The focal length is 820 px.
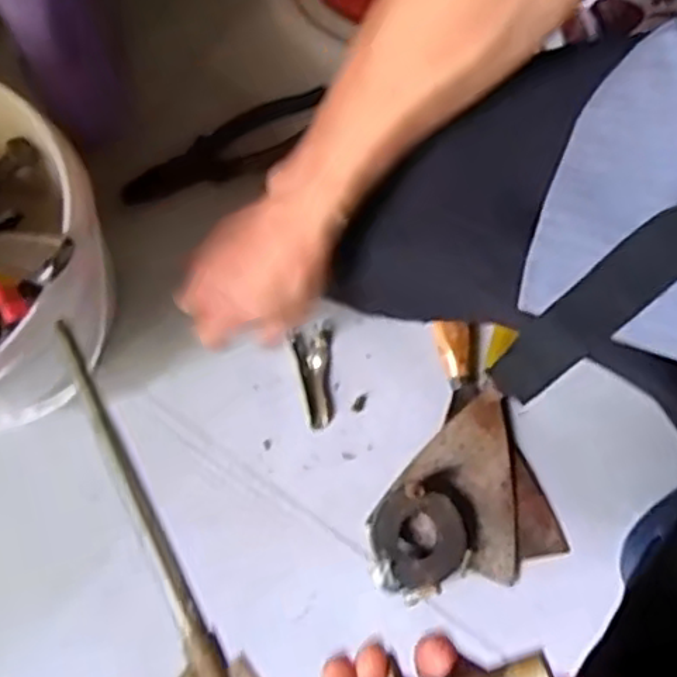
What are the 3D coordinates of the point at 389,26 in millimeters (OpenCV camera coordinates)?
(26, -162, 405)

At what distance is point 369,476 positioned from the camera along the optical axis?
0.668 m

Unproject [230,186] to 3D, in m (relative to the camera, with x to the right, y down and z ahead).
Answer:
(-0.094, -0.132, 0.690)

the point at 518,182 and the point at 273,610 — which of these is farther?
the point at 273,610

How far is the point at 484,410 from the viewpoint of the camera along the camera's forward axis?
667mm

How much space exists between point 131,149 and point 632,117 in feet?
1.419

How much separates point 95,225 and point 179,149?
0.691 feet

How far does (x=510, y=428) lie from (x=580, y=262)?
265 millimetres

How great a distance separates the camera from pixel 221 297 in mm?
540

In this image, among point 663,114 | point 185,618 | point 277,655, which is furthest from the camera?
point 277,655

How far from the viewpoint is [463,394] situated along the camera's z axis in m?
0.663

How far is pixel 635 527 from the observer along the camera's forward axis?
66.1cm

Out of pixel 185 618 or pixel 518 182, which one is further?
pixel 518 182

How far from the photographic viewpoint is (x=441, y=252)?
52.5 cm

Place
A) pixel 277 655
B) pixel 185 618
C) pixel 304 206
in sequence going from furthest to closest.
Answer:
pixel 277 655 > pixel 304 206 > pixel 185 618

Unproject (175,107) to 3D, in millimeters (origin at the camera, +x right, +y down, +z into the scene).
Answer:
(-145, -206, 698)

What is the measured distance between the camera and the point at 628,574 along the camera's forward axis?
0.648m

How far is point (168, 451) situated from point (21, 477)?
0.112 metres

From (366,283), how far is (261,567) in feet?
0.798

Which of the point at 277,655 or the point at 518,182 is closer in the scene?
the point at 518,182

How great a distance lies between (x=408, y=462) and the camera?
0.665 m

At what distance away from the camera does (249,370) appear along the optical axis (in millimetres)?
684

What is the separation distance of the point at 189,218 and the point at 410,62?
1.067 ft
